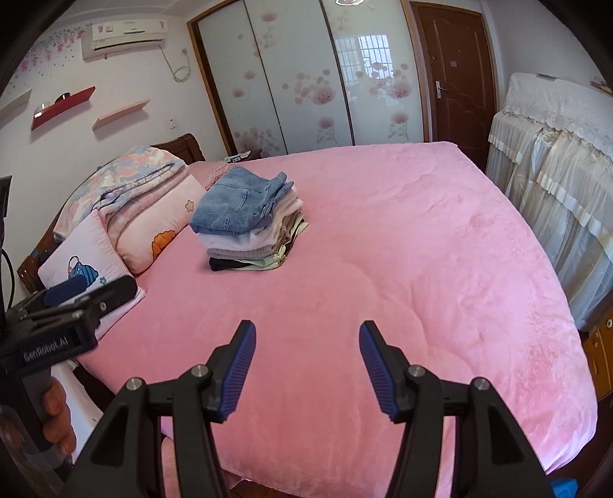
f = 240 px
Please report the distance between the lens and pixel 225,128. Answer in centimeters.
223.4 centimeters.
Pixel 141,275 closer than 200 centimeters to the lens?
Yes.
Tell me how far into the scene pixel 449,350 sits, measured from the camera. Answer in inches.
14.4 inches.
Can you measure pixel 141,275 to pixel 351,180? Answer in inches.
41.0 inches.
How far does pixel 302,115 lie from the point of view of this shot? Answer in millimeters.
1980 millimeters.
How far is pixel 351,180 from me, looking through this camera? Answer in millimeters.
1030 millimeters.
